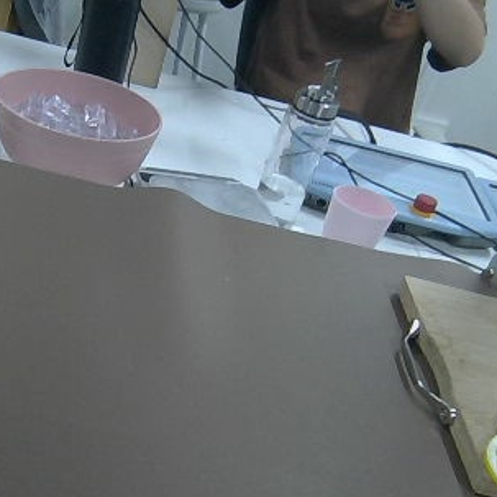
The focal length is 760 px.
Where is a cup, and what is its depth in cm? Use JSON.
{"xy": [358, 218], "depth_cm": 85.5}
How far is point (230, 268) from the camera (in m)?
0.643
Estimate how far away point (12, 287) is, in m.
0.549
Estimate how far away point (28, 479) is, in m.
0.414
